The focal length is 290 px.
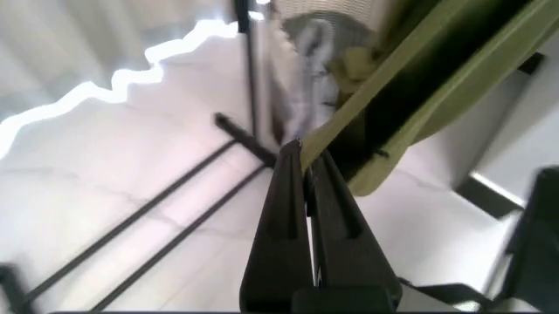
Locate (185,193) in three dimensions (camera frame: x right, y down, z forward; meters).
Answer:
(-0.281, 0.103, 0.856)

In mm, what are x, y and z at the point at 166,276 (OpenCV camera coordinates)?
(-289, 301, 727)

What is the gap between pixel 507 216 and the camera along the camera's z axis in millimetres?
782

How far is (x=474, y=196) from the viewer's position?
0.82m

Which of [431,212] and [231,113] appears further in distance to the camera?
[231,113]

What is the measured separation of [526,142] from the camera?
2.198 feet

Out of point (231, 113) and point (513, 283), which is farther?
point (231, 113)

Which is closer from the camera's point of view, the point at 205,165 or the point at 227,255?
the point at 227,255

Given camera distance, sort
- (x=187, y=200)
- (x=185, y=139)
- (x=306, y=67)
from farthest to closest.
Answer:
(x=185, y=139) → (x=187, y=200) → (x=306, y=67)

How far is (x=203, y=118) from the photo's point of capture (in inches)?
40.48

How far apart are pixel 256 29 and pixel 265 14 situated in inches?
2.13

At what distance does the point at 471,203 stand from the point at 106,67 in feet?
4.34

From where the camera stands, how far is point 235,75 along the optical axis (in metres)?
1.16

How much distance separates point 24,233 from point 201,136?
0.56 meters

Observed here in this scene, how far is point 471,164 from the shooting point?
924mm

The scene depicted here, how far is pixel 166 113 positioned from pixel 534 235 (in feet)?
3.39

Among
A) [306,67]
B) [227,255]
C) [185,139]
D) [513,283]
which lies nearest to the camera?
[513,283]

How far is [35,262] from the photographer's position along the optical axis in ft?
2.42

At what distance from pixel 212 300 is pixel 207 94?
0.73m

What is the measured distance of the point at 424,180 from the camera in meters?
0.89

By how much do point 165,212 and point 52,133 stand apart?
52.8cm

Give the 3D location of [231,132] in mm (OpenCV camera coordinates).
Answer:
(-158, -91, 957)

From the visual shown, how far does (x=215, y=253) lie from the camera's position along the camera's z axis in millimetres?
762
